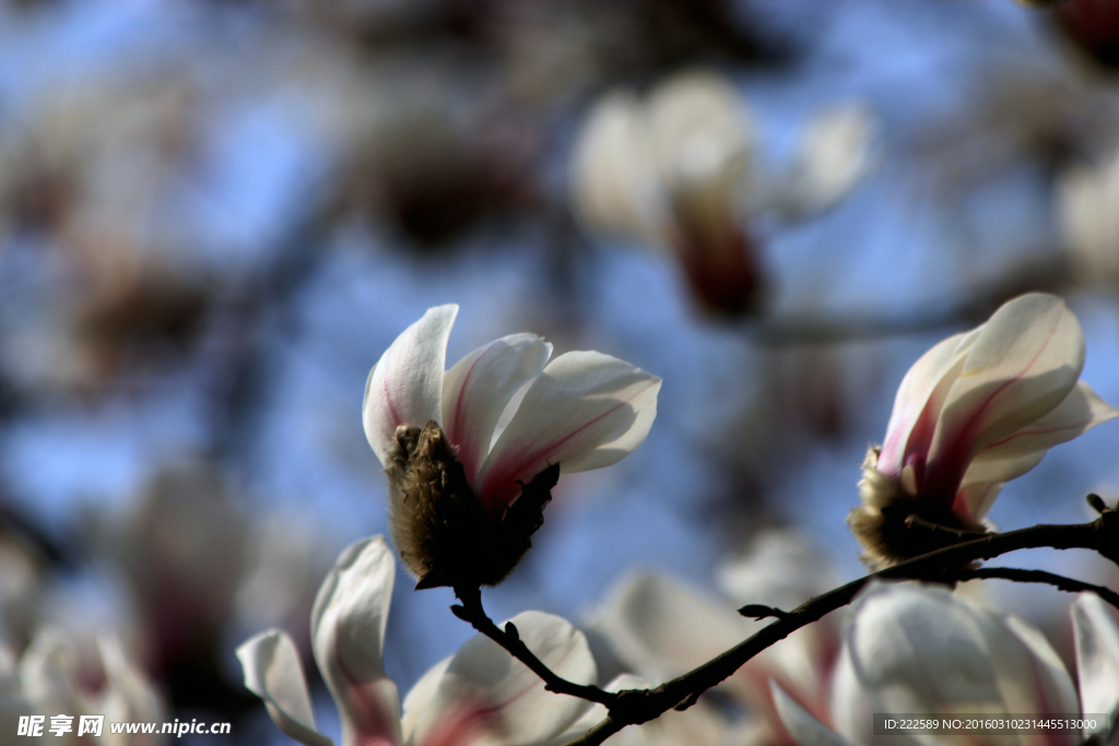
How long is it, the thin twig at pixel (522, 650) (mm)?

Probably 37 mm.

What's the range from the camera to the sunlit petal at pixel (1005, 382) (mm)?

Roughly 300 mm from the viewpoint.

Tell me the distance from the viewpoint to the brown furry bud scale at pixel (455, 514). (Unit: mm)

The brown furry bud scale at pixel (455, 514) sits about 302 mm away.

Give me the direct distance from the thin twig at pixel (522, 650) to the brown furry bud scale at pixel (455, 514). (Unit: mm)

29 mm

